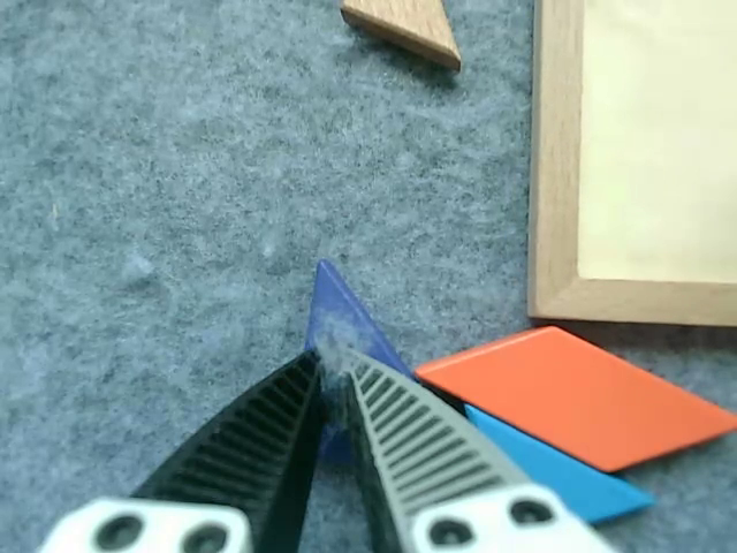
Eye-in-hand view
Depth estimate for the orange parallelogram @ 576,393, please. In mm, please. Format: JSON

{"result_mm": 118}

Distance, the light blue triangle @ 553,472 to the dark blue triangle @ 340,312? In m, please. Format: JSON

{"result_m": 0.06}

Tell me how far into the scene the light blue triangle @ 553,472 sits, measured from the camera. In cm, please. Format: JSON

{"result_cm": 12}

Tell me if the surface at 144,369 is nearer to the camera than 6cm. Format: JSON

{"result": false}

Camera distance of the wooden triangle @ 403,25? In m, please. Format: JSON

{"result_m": 0.13}

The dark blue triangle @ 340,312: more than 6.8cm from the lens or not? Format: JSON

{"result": true}

